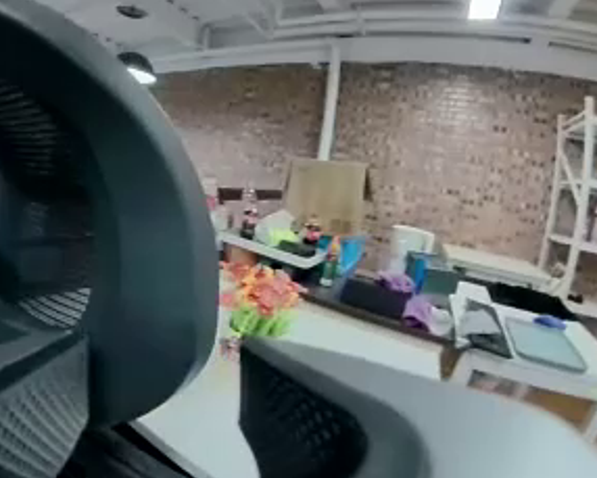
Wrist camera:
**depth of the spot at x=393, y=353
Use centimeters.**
79.5 cm

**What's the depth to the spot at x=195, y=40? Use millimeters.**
3309 mm

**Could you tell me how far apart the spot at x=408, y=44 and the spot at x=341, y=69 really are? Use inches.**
26.6 in

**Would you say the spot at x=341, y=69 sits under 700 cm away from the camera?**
yes

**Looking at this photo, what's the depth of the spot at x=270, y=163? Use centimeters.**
340.4 cm

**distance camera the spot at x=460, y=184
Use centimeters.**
285.6 cm

